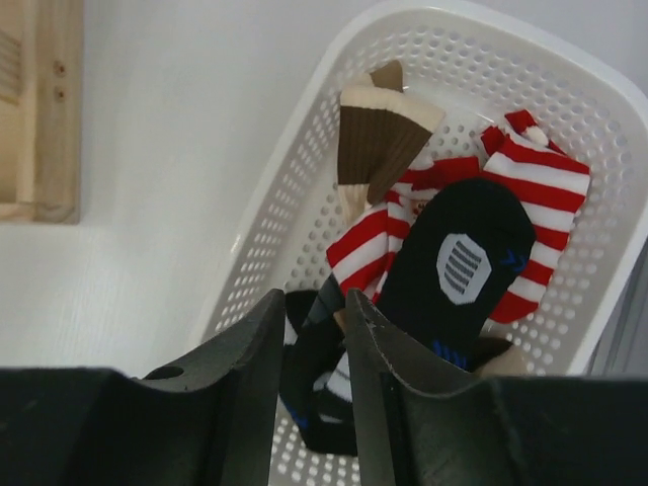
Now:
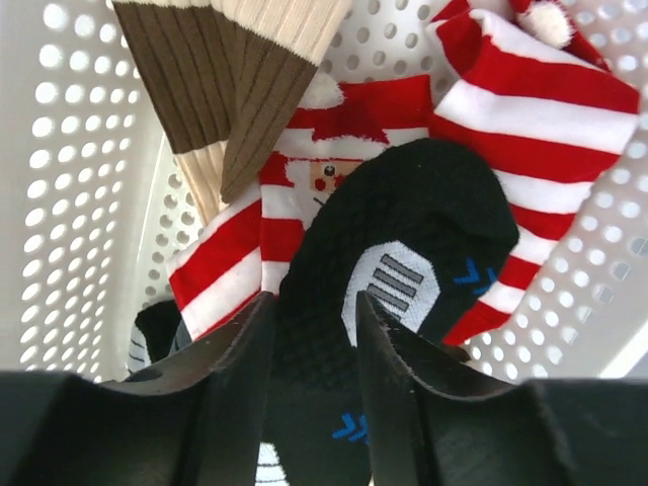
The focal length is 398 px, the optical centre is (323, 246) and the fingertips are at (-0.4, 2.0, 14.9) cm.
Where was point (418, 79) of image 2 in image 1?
[472, 157]
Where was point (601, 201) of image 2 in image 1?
[582, 227]
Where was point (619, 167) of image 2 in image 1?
[587, 206]
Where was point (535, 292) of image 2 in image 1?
[552, 286]
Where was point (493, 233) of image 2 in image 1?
[521, 231]
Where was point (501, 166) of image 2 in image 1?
[521, 197]
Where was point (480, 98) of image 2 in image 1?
[506, 162]
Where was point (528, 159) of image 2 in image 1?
[535, 194]
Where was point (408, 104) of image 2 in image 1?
[467, 168]
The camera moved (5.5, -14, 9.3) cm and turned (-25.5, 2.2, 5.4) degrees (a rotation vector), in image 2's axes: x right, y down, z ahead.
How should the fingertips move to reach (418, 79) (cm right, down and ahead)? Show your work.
Same point in image 1: (472, 157)
Lens distortion: small
With the camera's turn undone = (472, 157) rotated by (25.5, -2.2, -5.4) degrees = (468, -81)
Shift in y = -81 − 79 = -160 px
Pixels from centre = -81 − 246 = -327 px
Depth = (focal length × move down − pixels from centre × move ahead) ÷ shift = (398 × (-14) − (-327) × 9.3) ÷ (-160) = (-5572 − (-3041.1)) ÷ (-160) = -2530.9 ÷ (-160) = 15.8 cm
Right of the camera = (x − centre x) × depth ÷ focal length = (418 − 323) × 15.8 ÷ 398 = 3.8 cm
Down from the camera = (y − centre y) × depth ÷ focal length = (79 − 246) × 15.8 ÷ 398 = -6.6 cm
Offset = (right, down, depth) − fingertips = (3.8, -6.6, 15.8) − (-0.4, 2.0, 14.9) = (4.2, -8.6, 0.9) cm
Between the fingers? no
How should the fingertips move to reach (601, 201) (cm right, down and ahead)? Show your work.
Same point in image 1: (582, 227)
Lens distortion: small
With the camera's turn undone = (582, 227) rotated by (25.5, -2.2, -5.4) degrees = (584, 7)
Shift in y = 7 − 201 = -194 px
Pixels from centre = 7 − 246 = -239 px
Depth = (focal length × move down − pixels from centre × move ahead) ÷ shift = (398 × (-14) − (-239) × 9.3) ÷ (-194) = (-5572 − (-2222.7)) ÷ (-194) = -3349.3 ÷ (-194) = 17.3 cm
Right of the camera ≈ 12.3 cm
Down from the camera ≈ -2.0 cm
Offset = (right, down, depth) − fingertips = (12.3, -2.0, 17.3) − (-0.4, 2.0, 14.9) = (12.7, -4.0, 2.4) cm
Between the fingers? no
